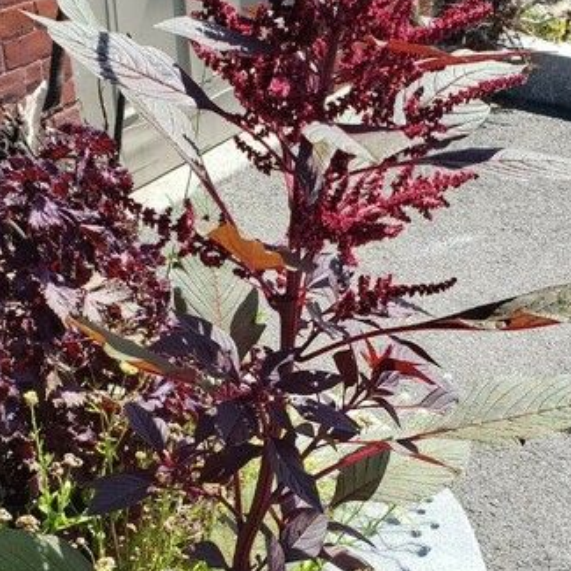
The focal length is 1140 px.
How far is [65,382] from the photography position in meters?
2.50

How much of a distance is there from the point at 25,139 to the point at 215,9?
1.67m

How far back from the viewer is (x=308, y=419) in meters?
1.73

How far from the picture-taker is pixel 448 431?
5.61ft

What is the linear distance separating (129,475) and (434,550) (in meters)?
1.17

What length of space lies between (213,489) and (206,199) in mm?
699

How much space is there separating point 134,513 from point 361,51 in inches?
56.9

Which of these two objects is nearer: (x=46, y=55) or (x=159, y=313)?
(x=159, y=313)

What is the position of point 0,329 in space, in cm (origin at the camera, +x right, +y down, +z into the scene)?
(-61, 9, 244)

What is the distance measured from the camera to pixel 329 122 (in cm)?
149

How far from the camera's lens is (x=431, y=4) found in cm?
693

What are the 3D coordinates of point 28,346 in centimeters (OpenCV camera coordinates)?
(-55, 13, 243)

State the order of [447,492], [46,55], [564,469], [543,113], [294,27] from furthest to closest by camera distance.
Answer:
[543,113]
[46,55]
[564,469]
[447,492]
[294,27]

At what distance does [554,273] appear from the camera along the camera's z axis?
4906 mm

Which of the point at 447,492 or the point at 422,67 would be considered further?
the point at 447,492

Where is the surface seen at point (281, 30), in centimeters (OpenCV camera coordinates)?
(0, -33, 151)

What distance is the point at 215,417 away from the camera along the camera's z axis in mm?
1619

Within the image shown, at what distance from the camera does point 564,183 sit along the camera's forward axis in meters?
5.73

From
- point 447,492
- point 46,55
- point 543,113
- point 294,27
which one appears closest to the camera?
point 294,27

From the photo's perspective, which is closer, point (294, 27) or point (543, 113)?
point (294, 27)

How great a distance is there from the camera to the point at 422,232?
526 cm

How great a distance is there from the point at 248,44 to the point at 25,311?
3.87ft

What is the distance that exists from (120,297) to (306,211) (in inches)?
42.3
